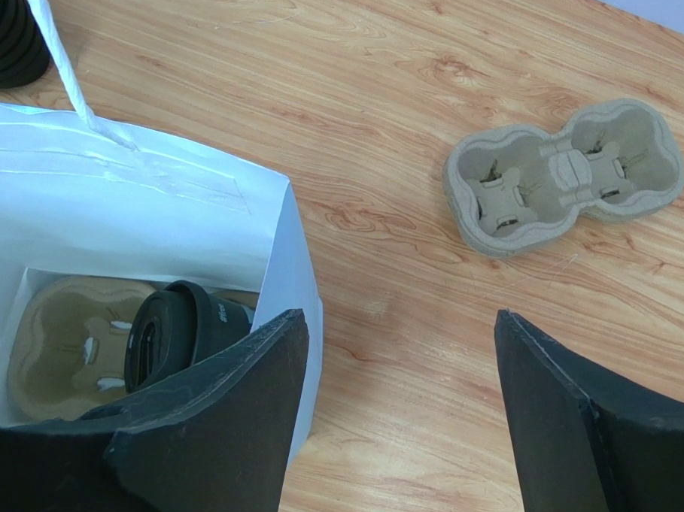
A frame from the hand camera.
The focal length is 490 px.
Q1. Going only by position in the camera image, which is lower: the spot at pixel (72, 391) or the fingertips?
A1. the spot at pixel (72, 391)

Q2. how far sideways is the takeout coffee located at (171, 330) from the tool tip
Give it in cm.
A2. left: 13.5 centimeters

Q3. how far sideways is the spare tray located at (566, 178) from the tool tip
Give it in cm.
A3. right: 13.8 centimeters

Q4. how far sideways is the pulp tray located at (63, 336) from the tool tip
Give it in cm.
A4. left: 25.9 centimeters

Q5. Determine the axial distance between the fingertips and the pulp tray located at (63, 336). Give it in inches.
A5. roughly 4.3 inches

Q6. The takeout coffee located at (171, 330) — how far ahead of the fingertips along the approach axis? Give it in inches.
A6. roughly 2.7 inches

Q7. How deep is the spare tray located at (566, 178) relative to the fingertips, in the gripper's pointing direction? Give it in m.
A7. roughly 0.237 meters

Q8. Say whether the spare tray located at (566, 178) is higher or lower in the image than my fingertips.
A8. higher

